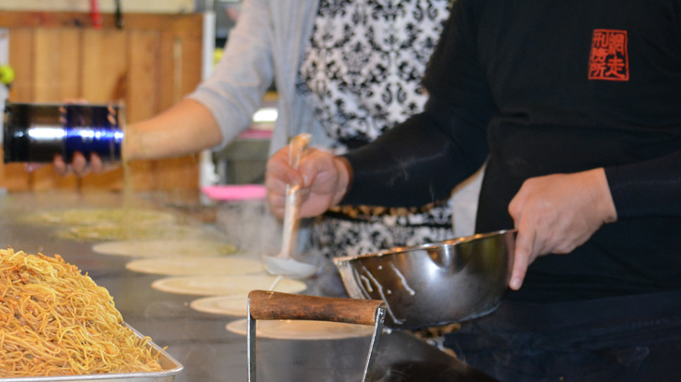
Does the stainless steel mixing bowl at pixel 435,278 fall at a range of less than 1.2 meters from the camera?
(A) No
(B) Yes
A
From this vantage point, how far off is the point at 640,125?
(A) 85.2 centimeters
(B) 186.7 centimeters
B
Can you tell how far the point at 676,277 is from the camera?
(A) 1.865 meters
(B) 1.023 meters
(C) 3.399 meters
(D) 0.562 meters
A
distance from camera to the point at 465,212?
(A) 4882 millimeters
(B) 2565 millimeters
B
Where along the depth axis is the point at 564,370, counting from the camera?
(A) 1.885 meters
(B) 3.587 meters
A
